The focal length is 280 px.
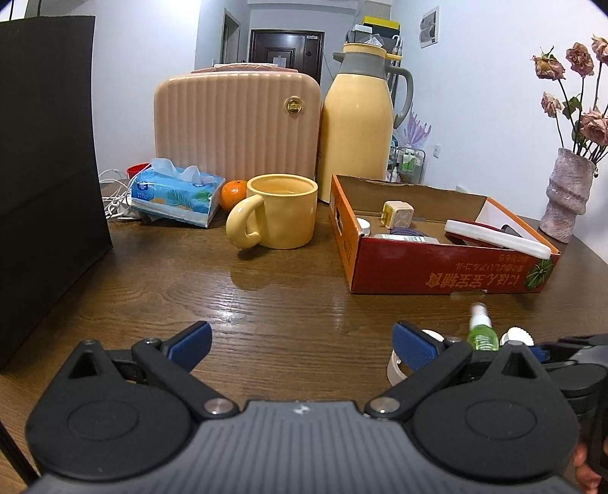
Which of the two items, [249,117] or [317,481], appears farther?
[249,117]

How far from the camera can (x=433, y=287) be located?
302 mm

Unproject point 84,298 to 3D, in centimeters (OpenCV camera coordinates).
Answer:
(-24.8, 5.1, 24.9)

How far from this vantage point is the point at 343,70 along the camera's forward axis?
42.5 cm

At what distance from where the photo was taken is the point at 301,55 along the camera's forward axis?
3.72 meters

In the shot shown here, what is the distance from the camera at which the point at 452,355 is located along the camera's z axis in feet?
0.27

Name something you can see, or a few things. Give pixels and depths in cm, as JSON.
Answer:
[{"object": "white-backed brush", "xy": [498, 239], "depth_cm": 30.7}, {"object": "green spray bottle", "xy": [480, 334], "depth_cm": 21.0}, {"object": "charger cube", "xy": [397, 214], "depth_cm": 43.4}, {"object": "red box", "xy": [448, 272], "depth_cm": 28.9}]

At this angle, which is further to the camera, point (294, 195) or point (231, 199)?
point (231, 199)

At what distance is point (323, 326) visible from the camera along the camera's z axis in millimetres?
260

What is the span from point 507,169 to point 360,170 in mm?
1009

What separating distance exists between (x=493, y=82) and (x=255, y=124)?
1359 mm

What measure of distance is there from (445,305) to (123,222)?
49.4 centimetres

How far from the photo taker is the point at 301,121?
0.44 meters

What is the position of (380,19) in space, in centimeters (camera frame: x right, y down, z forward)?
(84.3, -256.0, 223.1)

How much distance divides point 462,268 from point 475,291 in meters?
0.05

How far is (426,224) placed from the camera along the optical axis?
48.5 cm

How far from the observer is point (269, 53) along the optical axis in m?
3.70

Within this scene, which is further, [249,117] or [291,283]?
[249,117]
